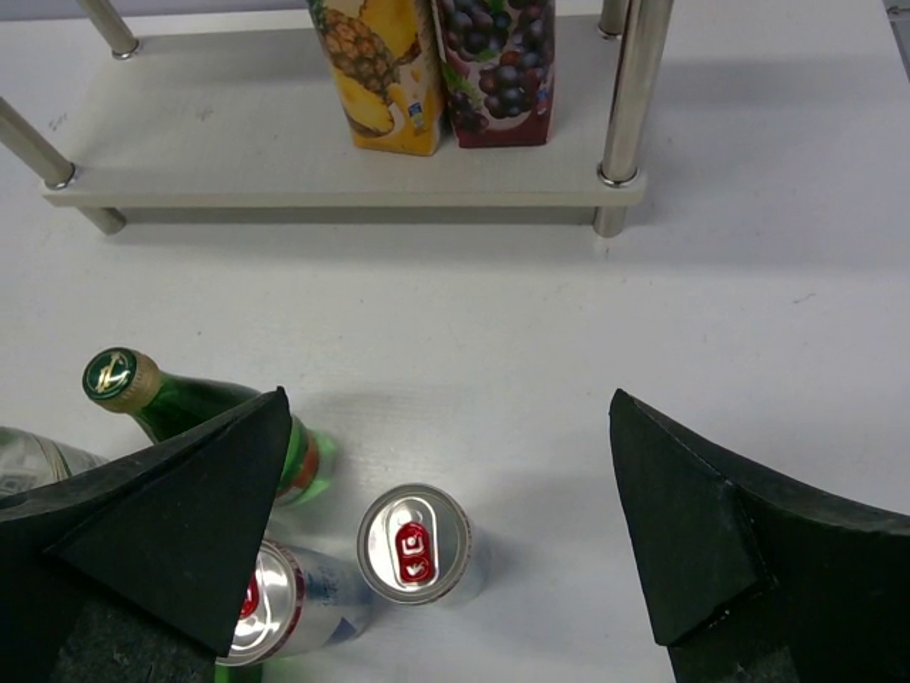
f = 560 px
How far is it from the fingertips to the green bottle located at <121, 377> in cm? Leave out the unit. 17.0
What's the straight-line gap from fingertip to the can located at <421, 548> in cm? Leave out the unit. 12.3
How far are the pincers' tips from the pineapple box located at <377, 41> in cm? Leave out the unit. 28.7
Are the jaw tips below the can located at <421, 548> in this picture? no
